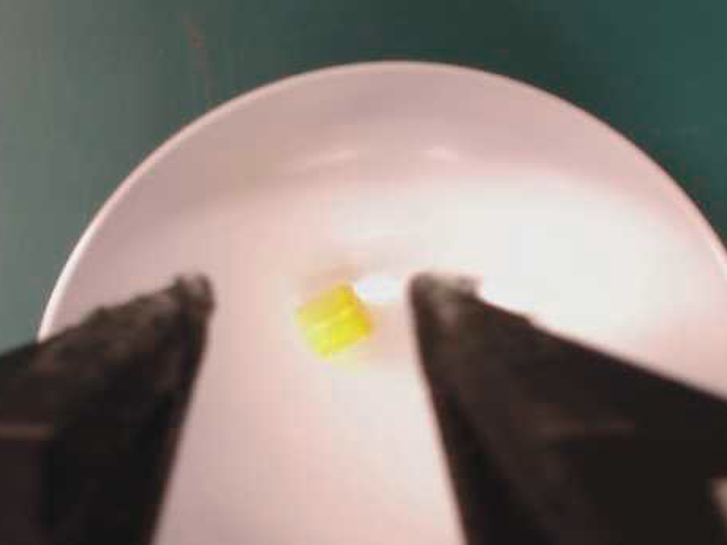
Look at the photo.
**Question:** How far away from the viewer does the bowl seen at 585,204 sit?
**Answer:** around 9.4 in

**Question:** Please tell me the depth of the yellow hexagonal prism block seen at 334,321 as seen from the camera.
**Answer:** around 10.3 in

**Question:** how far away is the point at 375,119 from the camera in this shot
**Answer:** around 9.7 in

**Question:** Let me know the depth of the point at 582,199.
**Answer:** around 9.4 in

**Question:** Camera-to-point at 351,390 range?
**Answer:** around 10.6 in

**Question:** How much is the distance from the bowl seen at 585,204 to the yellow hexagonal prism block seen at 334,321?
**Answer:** around 2.7 in

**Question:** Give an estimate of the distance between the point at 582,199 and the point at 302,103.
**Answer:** around 2.7 in

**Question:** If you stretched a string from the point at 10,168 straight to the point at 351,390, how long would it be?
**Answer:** around 4.4 in

